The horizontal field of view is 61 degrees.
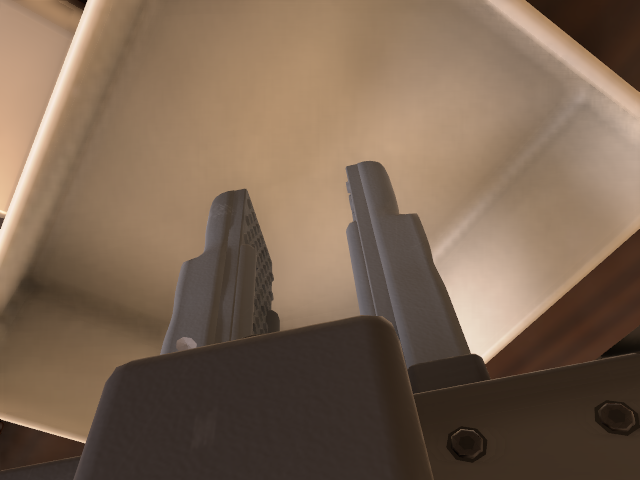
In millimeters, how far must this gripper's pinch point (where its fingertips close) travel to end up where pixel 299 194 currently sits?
39

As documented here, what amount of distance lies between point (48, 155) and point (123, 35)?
4.6 cm

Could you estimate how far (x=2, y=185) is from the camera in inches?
6.81

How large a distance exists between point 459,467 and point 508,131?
14.6cm

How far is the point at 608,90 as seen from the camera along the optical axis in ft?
0.395

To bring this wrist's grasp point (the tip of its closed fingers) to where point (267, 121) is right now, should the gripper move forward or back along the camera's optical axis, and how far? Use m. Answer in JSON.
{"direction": "forward", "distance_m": 0.020}

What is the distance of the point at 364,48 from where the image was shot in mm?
167

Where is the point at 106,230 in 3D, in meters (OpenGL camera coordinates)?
(-0.078, 0.003, -0.199)

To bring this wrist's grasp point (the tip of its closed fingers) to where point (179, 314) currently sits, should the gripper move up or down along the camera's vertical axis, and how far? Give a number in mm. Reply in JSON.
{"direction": "down", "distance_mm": 22}

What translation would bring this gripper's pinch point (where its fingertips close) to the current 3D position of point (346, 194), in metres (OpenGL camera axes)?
(0.013, 0.010, -0.038)

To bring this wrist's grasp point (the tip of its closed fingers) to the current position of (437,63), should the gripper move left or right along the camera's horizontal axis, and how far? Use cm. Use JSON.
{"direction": "right", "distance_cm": 4.1}

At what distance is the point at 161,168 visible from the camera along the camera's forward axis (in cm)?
18.6

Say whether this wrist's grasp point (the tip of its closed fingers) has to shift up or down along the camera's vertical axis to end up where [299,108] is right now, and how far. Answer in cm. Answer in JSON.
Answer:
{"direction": "up", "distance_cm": 3.6}

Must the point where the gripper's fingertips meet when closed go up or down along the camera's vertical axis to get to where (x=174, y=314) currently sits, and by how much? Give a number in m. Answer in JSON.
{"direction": "down", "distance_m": 0.022}

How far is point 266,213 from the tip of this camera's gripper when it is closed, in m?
0.044

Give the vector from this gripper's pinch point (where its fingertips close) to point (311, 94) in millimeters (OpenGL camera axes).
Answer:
(1, 40, -16)

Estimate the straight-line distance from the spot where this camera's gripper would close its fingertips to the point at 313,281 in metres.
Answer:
0.065

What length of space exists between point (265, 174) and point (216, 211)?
50mm

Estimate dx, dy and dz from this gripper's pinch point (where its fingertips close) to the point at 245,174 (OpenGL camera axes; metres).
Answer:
(-0.022, 0.016, -0.031)

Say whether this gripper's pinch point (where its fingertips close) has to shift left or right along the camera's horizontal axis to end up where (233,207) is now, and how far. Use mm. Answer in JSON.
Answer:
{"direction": "left", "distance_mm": 19}
